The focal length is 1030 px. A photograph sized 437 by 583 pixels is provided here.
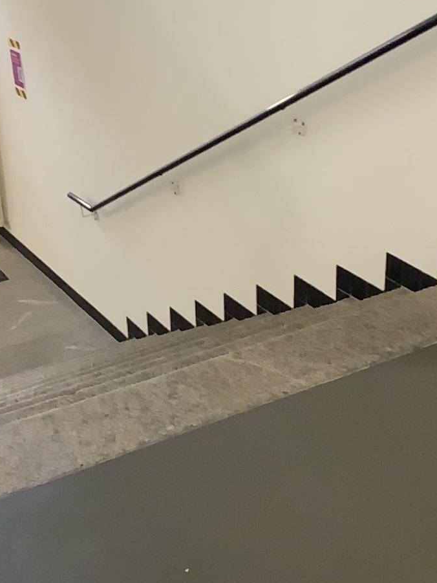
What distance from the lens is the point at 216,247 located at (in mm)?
4833

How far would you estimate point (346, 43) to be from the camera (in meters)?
3.58

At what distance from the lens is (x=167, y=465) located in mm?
2508

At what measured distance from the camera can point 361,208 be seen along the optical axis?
149 inches

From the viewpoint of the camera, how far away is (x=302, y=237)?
13.7ft

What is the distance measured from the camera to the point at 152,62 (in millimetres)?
4904

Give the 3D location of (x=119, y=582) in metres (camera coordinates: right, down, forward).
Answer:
(-0.21, 0.60, 2.14)

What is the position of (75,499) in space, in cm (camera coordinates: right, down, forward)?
(-33, 48, 240)

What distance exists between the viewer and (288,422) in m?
2.66

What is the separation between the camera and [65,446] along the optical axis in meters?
2.57

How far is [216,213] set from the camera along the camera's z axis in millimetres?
4747
